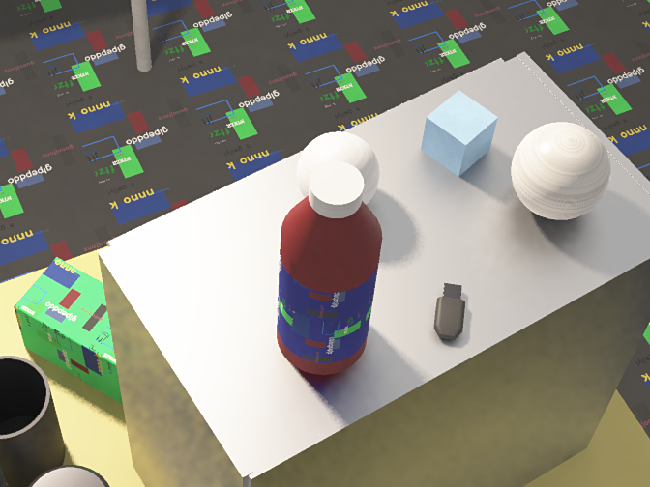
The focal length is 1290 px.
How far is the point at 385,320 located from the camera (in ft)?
2.78

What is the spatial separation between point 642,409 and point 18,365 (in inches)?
52.04

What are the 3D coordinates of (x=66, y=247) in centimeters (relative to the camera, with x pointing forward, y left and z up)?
(225.9, 45.6, -0.8)

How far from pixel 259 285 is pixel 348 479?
14.7cm

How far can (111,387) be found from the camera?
3.816 feet

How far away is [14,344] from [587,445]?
53.9 cm

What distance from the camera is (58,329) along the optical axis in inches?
44.73

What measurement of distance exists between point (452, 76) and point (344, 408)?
5.887 feet

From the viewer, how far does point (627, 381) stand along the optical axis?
7.104ft

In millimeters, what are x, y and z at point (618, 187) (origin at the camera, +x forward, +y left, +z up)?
(922, -208, 39)

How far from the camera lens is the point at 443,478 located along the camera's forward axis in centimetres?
100.1

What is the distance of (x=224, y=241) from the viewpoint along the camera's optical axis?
87.8 cm

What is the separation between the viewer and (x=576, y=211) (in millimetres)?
868

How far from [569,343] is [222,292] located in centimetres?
25.6

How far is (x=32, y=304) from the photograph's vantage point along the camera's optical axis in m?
1.15

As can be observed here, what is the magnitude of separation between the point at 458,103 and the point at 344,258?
9.10 inches

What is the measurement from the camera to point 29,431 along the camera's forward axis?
1.04 m

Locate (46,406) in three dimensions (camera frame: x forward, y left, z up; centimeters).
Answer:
(105.2, 22.8, -13.4)
